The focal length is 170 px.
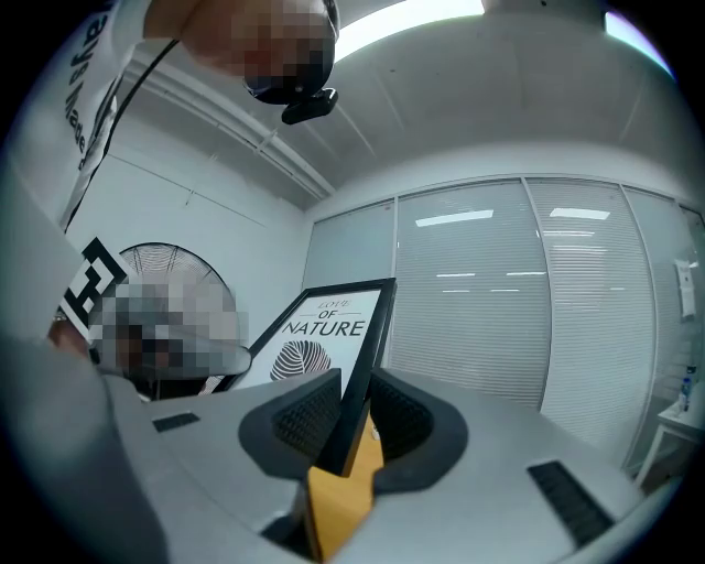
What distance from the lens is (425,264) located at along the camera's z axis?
3.894 ft

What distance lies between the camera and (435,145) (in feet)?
4.464

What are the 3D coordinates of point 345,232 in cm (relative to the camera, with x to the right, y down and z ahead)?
(-9.8, -54.4, 171.4)

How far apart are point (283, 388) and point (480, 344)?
1.187 m

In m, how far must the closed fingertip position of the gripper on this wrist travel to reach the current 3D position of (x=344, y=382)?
0.020

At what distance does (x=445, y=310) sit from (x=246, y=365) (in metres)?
1.159

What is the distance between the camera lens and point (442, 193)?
123.0cm

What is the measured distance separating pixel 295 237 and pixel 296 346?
7.235 feet

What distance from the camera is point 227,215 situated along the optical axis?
4.617ft

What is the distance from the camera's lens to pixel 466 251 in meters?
1.041

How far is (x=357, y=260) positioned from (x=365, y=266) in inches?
4.28

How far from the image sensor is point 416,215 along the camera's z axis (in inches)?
51.84

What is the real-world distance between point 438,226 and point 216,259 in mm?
2011

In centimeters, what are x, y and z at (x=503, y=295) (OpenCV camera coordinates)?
(94.4, 7.2, 84.6)

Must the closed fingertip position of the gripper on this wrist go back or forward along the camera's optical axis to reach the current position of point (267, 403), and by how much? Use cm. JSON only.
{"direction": "back", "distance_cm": 4.8}

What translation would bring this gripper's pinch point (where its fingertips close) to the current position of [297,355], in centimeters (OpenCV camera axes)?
(-4.7, 1.5, 4.2)

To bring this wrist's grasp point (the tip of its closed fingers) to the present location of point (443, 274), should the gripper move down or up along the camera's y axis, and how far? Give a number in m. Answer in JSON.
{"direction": "up", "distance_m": 0.121}

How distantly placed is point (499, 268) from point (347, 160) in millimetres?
2300

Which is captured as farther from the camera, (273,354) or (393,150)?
(393,150)

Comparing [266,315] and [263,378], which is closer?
[263,378]

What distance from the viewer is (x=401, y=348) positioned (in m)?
1.140

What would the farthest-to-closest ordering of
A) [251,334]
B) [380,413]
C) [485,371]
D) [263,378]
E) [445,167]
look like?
[251,334]
[445,167]
[485,371]
[263,378]
[380,413]

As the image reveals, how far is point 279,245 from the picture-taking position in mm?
1918

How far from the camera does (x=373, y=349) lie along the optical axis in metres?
0.125

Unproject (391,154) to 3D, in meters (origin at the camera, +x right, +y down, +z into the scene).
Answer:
(0.437, -1.535, 1.657)

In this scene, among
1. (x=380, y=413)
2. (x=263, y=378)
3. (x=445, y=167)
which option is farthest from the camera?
(x=445, y=167)
